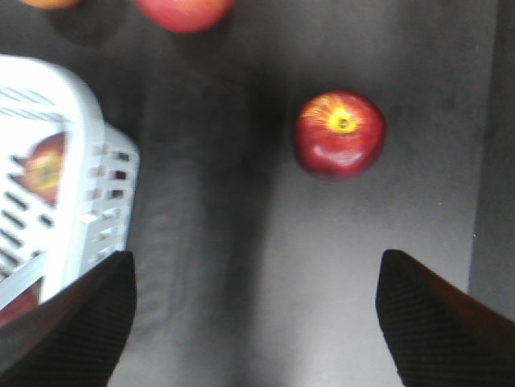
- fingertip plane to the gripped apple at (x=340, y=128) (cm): 20
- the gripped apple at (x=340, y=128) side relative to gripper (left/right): right
